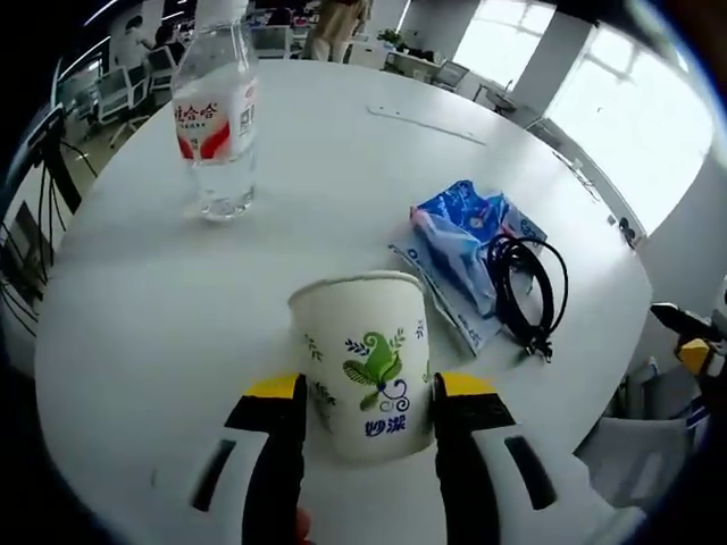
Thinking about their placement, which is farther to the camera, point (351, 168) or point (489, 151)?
point (489, 151)

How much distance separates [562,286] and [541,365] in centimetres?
14.2

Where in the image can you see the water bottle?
(215,119)

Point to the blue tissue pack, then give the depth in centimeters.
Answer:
[459,245], 16.1 centimeters

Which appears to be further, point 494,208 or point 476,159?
point 476,159

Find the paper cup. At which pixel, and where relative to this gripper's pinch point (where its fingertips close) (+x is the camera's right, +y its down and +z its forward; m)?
[365, 358], offset (0.000, -0.018, -0.039)

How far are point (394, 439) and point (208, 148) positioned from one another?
0.595 feet

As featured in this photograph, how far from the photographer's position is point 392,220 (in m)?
0.215

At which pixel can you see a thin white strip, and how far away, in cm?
(425,123), 40.2 cm

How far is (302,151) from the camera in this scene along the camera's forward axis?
0.243m

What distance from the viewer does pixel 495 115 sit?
86.7 centimetres

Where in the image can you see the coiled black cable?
(529, 290)

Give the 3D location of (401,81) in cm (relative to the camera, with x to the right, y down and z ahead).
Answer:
(10.9, -67.7, 65.7)

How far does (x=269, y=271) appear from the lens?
0.511 ft

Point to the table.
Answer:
(149, 307)

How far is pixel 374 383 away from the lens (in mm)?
82

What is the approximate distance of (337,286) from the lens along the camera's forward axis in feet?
0.302

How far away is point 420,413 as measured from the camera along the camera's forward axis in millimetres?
84

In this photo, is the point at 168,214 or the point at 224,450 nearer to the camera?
the point at 224,450

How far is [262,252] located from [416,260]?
0.110 metres

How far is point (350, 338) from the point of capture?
0.287ft

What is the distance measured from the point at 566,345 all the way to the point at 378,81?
0.778m

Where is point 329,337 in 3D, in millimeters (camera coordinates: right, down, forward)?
(-16, 26, 89)
